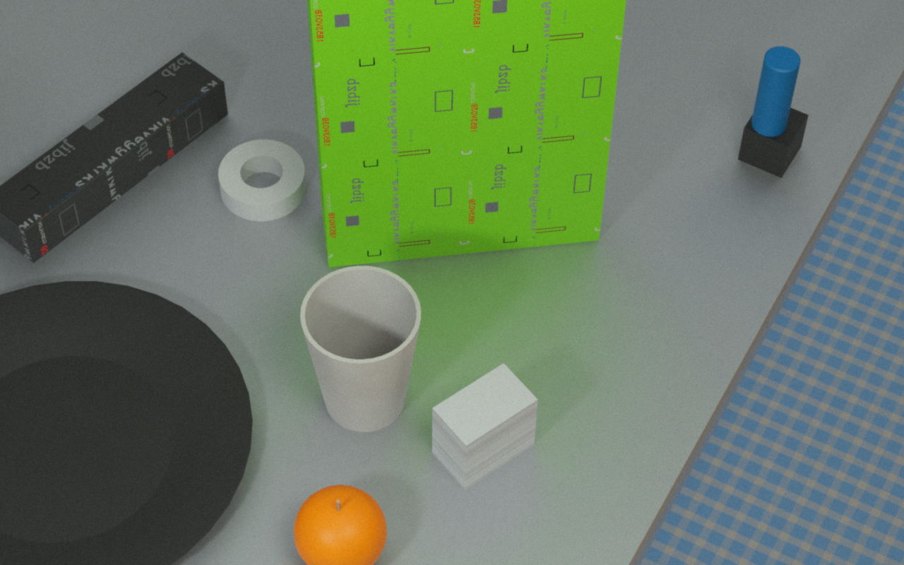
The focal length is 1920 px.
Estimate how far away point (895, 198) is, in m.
2.274
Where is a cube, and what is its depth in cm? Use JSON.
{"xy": [773, 147], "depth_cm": 144.6}
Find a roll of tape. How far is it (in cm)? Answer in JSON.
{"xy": [267, 198], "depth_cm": 142.5}
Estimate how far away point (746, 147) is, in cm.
146.1
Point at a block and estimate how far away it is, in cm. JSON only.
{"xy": [484, 426], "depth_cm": 126.2}
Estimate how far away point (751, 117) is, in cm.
145.3
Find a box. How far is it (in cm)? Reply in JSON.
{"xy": [109, 155], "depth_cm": 142.2}
